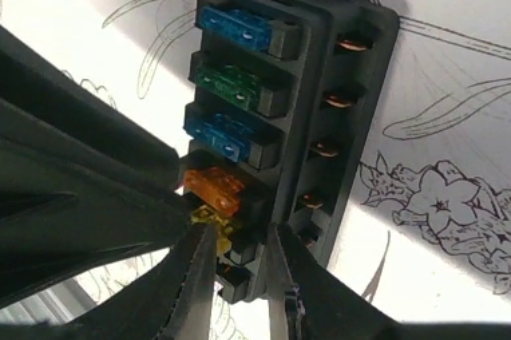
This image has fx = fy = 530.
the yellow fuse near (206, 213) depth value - 0.154 m
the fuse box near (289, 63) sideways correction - right: 0.016 m
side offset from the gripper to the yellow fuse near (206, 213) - left: 0.006 m
